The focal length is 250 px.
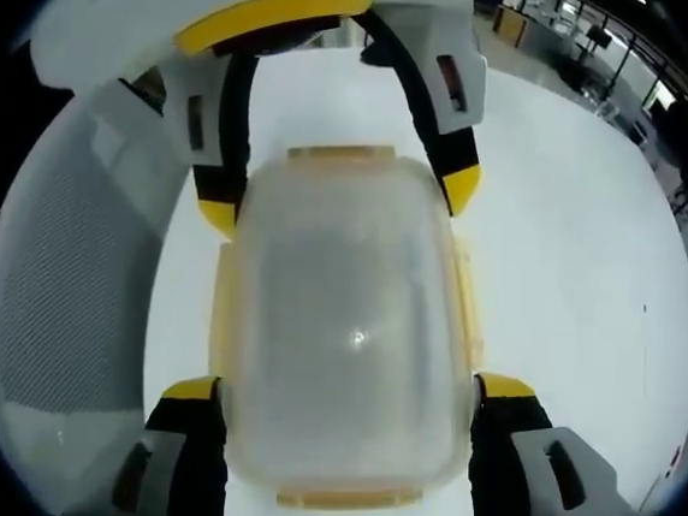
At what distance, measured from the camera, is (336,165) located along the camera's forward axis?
140 millimetres

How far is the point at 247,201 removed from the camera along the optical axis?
129 millimetres

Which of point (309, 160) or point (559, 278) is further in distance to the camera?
point (559, 278)

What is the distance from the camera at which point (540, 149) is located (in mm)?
250

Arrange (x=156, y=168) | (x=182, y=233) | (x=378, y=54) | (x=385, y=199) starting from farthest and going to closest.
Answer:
(x=378, y=54) → (x=156, y=168) → (x=182, y=233) → (x=385, y=199)

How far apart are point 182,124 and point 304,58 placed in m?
0.387

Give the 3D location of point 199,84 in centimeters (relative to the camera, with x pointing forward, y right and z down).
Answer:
(6.2, -5.0, -5.9)

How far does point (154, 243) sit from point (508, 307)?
32.9 cm

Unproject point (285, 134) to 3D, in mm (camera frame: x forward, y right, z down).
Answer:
(246, -63, -133)

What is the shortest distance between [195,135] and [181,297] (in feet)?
0.479

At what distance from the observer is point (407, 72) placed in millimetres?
70

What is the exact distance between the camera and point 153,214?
210mm

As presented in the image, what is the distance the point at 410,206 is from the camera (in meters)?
0.133

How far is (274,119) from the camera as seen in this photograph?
0.847 ft

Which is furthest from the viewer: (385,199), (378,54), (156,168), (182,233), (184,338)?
(378,54)

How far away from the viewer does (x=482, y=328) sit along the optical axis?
0.166m

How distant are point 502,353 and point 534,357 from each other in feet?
0.120

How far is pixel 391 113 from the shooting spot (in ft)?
0.852

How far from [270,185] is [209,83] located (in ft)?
0.244

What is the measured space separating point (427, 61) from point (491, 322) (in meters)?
0.177

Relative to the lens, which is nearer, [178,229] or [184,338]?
[184,338]

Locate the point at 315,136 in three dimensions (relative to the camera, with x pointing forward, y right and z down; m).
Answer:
(0.243, -0.030, -0.126)
